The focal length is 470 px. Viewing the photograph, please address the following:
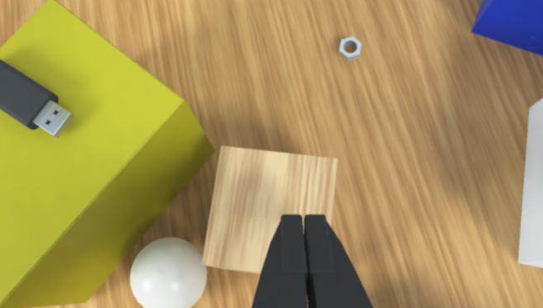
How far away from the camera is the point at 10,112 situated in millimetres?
199

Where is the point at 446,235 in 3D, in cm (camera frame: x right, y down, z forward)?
(9.9, 4.6, 26.6)

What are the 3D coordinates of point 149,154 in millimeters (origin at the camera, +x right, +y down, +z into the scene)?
(-55, 0, 211)

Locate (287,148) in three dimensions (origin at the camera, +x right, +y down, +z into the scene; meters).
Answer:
(0.010, -0.003, 0.284)

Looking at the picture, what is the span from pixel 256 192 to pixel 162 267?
6.1 cm

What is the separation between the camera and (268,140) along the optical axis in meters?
0.286

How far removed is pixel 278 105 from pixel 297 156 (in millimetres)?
75

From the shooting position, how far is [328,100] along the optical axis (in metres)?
0.291

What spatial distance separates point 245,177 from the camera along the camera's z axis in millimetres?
222

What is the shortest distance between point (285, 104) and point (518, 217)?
0.489 ft

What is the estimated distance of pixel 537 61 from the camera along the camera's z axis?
0.954ft

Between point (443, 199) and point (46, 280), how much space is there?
0.211 m

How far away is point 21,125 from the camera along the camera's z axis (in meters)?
0.206

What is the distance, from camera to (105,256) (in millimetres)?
244

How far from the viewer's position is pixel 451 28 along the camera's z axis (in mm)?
300

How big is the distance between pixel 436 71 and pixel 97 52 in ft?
0.655

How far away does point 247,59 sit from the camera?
30.1cm
